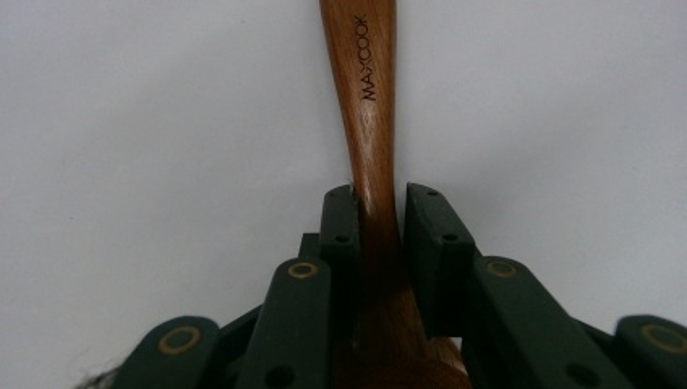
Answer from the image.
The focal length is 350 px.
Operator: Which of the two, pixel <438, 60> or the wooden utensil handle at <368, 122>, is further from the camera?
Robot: pixel <438, 60>
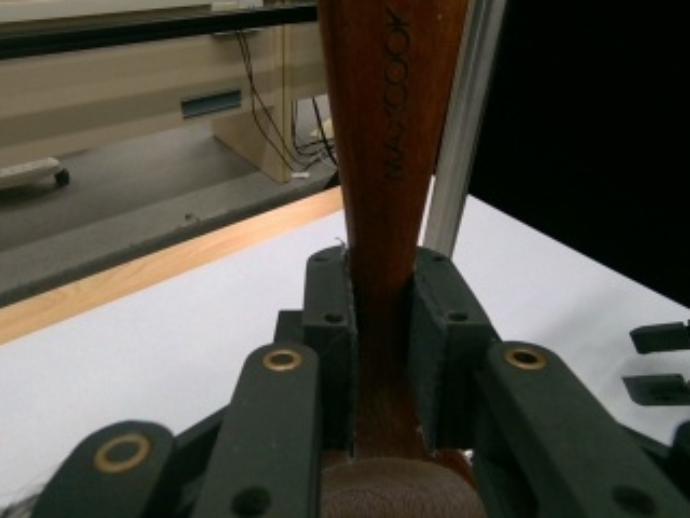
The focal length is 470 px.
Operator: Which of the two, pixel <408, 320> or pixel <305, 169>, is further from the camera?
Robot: pixel <305, 169>
